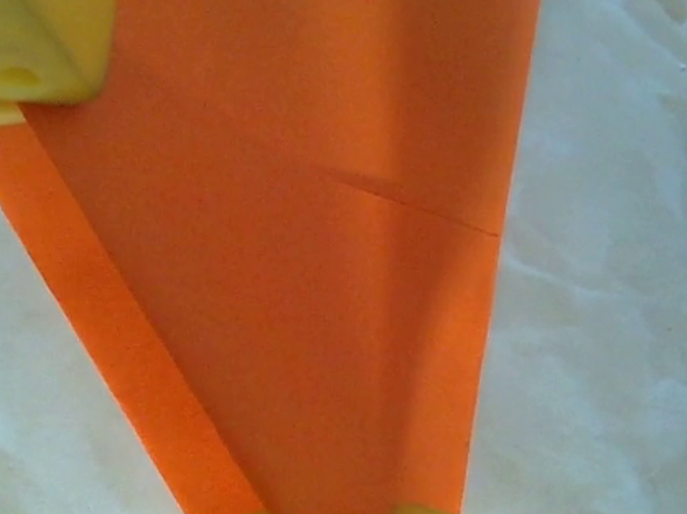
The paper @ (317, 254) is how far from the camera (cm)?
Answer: about 10.9 centimeters
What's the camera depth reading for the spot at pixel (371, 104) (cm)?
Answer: about 11.5 centimeters
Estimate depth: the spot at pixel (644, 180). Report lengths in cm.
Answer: about 12.5 centimeters
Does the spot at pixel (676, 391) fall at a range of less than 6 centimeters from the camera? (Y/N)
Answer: N
